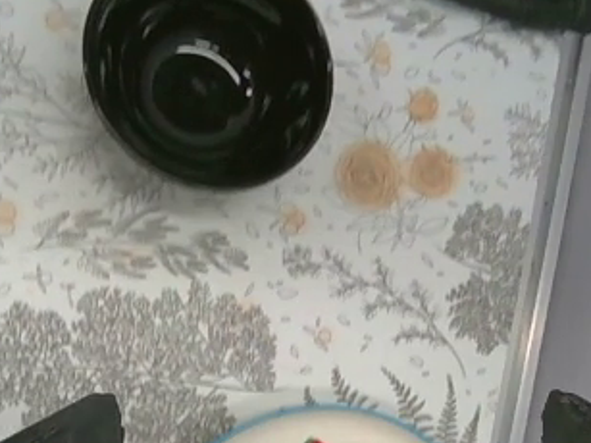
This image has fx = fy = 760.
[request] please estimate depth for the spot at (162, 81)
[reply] 15.4in.
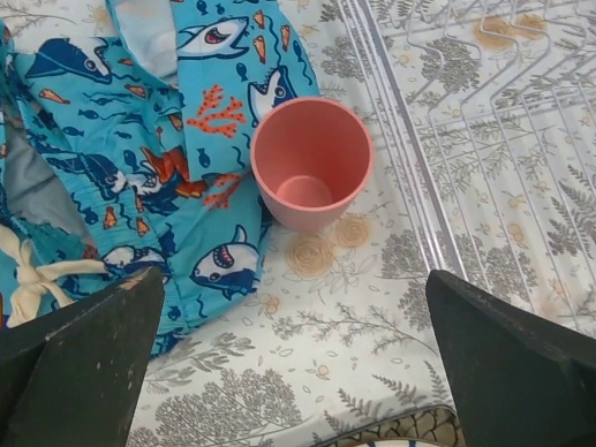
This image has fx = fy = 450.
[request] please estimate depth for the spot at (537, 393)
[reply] 3.2in.
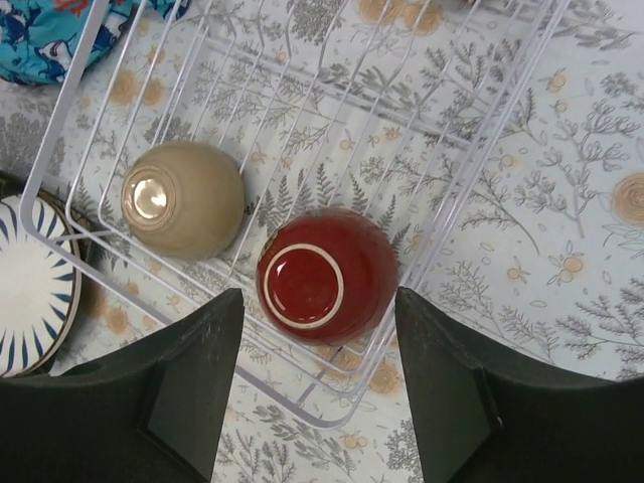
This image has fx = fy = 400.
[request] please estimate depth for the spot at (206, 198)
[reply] 12.4in.
